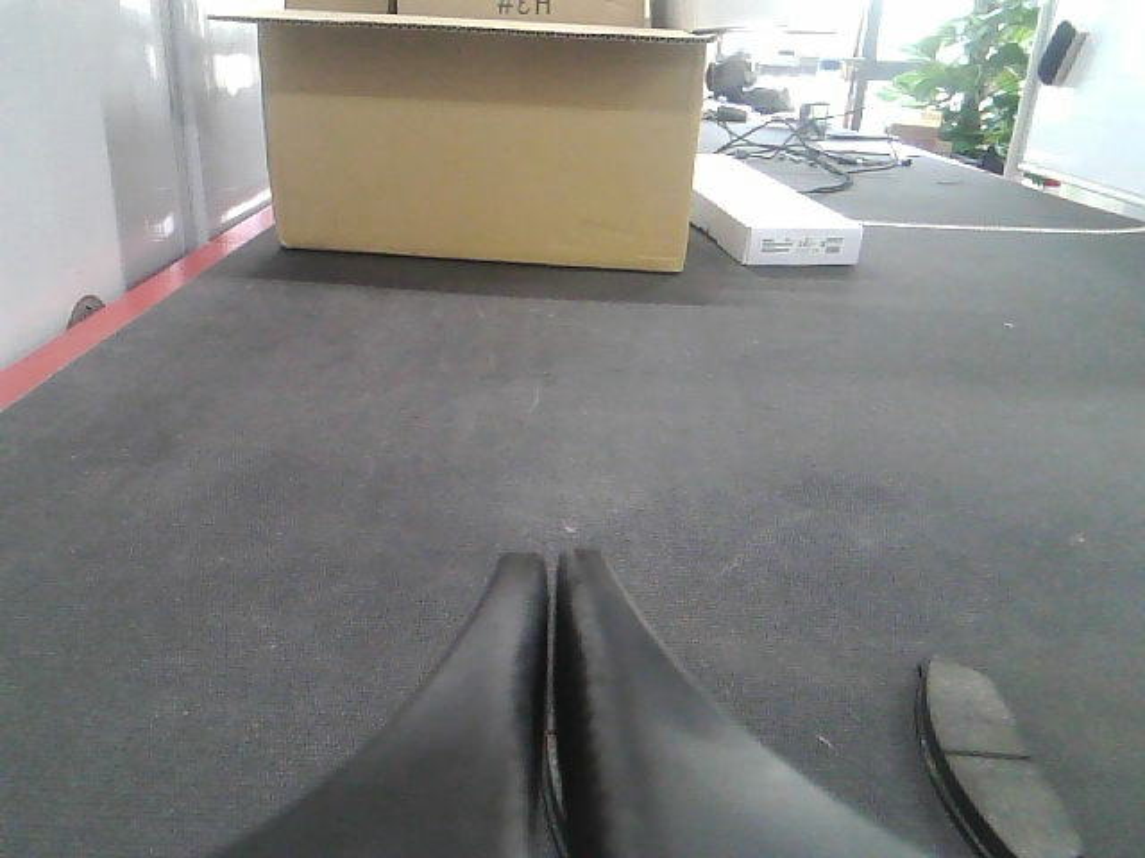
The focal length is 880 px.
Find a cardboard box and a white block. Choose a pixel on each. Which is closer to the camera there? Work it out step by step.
Cardboard box: pixel (455, 138), depth: about 92.9 cm
White block: pixel (754, 215), depth: about 105.7 cm
Compare the depths: 92.9 < 105.7
Answer: cardboard box
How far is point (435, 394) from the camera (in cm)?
63.4
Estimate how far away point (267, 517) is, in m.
0.470
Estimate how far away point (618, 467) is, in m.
0.540
